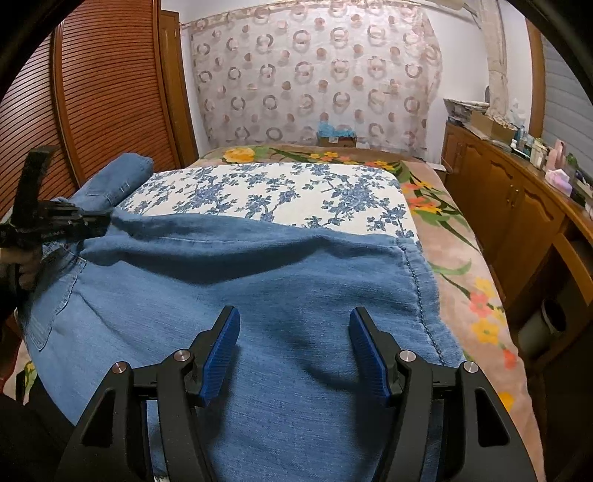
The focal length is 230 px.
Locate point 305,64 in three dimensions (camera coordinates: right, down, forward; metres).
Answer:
(0.096, -1.538, 1.388)

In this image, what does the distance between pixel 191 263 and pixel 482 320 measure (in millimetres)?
554

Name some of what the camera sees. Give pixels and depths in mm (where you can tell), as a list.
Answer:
- floral blanket (456, 267): 492 mm
- blue-flowered quilt (274, 193): 313 mm
- wooden cabinet (519, 208)
- denim pants (259, 289): 147 mm

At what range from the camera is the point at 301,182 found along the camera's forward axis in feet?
1.091

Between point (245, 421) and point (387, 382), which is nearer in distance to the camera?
point (387, 382)

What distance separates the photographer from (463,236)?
23.23 inches

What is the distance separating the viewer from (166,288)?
0.510 feet

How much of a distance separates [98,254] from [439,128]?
219.6 cm

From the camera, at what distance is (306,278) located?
14.0 cm

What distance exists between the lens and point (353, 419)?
85 mm

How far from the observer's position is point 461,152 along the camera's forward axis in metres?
1.231

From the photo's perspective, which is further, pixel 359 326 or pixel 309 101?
pixel 309 101

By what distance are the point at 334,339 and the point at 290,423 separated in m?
0.049

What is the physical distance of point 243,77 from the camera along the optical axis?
152.6 centimetres

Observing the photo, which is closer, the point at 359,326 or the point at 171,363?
the point at 171,363

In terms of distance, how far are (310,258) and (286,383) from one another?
0.087 m

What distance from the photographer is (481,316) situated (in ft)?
1.221

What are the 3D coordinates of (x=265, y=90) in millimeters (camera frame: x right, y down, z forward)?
(-242, -1403, 1593)
